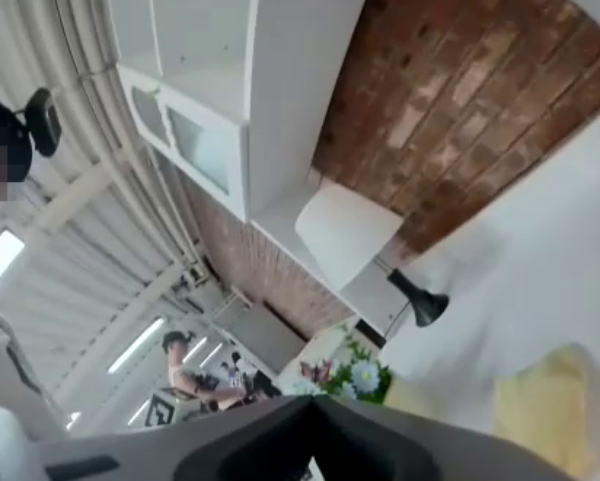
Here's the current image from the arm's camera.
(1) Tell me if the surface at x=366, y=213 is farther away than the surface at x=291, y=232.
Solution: No
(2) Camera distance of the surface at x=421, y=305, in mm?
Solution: Roughly 430 millimeters
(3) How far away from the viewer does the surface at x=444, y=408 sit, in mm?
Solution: Roughly 200 millimeters
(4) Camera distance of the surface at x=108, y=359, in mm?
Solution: Roughly 2568 millimeters
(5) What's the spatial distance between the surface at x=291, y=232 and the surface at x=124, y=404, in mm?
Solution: Roughly 5452 millimeters
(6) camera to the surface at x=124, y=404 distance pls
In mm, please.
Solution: Roughly 3070 millimeters
